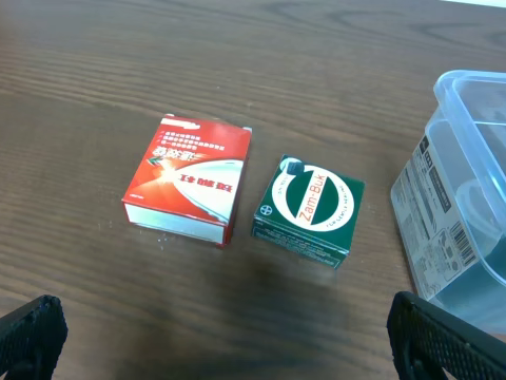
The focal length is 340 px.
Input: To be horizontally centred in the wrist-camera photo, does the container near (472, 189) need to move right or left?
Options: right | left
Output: left
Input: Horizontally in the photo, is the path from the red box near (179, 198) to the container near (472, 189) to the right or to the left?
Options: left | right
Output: right
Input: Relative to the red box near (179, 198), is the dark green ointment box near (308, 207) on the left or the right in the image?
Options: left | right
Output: right
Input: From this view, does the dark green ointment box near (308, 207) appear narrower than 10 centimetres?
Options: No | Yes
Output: Yes
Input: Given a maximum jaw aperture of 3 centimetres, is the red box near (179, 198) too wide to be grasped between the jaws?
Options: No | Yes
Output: Yes
